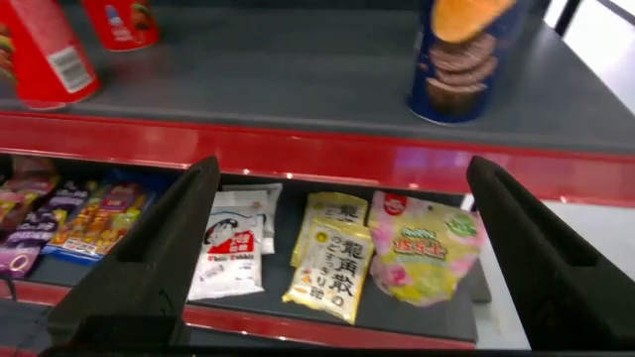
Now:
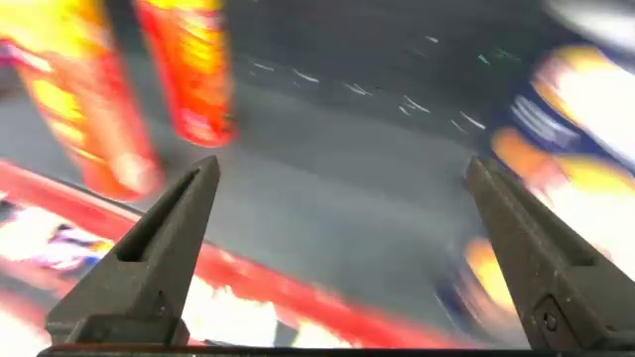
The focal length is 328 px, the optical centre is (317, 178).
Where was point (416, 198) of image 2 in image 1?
[376, 58]
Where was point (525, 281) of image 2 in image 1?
on the gripper
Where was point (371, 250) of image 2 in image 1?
[337, 96]
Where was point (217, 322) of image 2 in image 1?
hidden
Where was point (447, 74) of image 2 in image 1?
out of view
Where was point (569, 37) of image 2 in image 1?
out of view
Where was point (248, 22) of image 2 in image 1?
out of view
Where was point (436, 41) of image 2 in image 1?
out of view
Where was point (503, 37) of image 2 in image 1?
out of view
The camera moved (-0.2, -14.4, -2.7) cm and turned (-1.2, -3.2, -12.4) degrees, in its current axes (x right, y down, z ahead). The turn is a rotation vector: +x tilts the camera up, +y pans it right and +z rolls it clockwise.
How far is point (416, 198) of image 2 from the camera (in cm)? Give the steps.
Match in image 1: (376, 58)
Lens distortion: small
Without the rotation = (376, 58) rotated by (1.2, 3.2, 12.4) degrees = (421, 66)
Shift in y = 66 - 198 = -132 px
Pixels from centre = 66 - 178 = -112 px
Depth = (focal length · move down - pixels from centre · move ahead) / shift = (328 · (-14.4) - (-112) · (-2.7)) / (-132) = (-4723.2 - 302.4) / (-132) = -5025.6 / (-132) = 38.1 cm
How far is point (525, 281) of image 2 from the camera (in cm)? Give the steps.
Match in image 1: it moves with the camera, so can't triangulate
Estimated depth ≈ 8.9 cm
